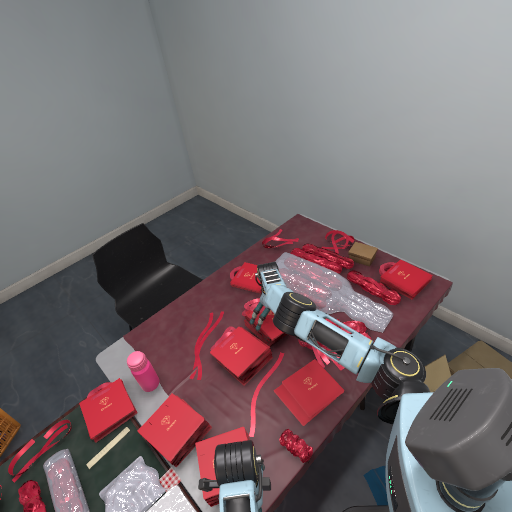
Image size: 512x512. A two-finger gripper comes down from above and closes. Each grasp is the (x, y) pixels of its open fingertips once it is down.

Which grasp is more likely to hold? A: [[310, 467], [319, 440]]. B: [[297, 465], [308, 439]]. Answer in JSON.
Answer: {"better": "B", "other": "slips"}

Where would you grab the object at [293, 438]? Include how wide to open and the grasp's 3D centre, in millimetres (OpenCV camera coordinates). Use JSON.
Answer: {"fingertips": [[288, 457], [302, 437]], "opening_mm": 71, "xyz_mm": [120, 577, 1063]}

